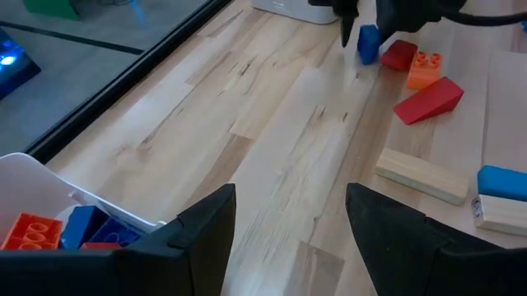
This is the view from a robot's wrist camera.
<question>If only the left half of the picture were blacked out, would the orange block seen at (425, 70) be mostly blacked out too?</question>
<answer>no</answer>
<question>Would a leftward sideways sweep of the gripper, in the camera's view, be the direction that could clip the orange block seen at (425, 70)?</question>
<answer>no</answer>
